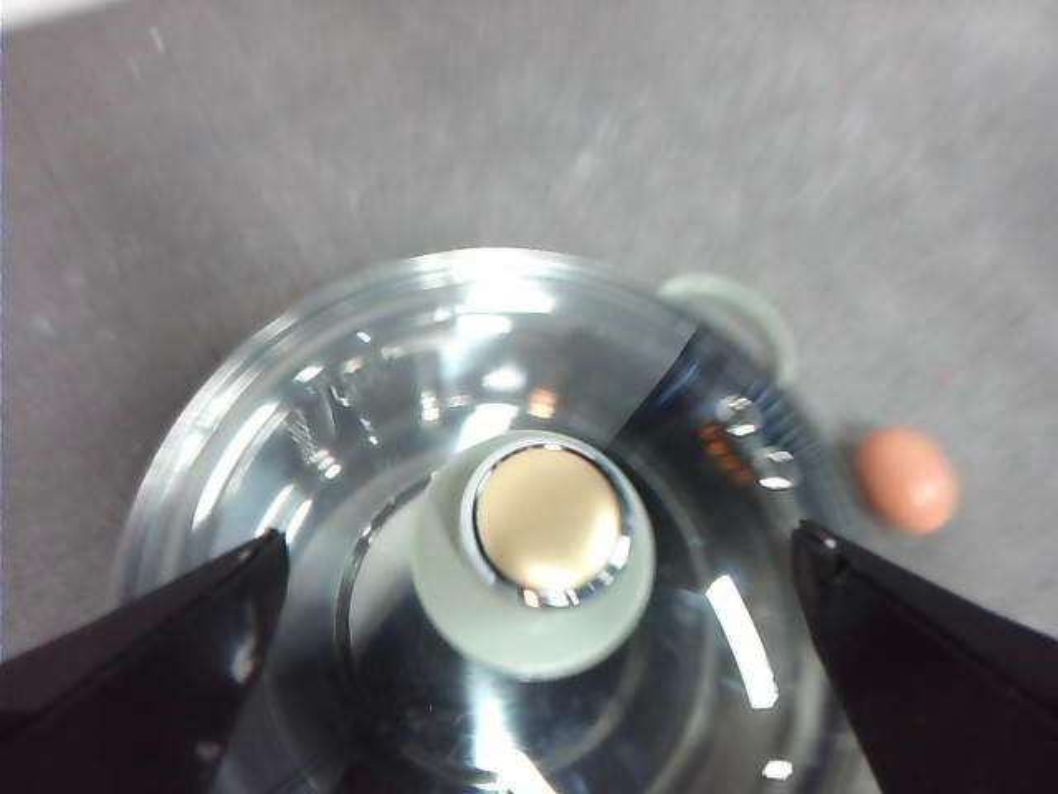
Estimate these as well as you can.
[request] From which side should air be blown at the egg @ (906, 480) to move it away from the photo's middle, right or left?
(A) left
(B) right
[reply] (A)
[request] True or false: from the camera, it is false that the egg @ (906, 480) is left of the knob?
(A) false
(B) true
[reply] (B)
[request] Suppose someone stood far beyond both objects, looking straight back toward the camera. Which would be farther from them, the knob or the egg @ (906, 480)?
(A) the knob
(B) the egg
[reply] (A)
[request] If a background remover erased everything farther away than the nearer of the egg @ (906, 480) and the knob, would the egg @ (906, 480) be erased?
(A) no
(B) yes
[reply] (B)
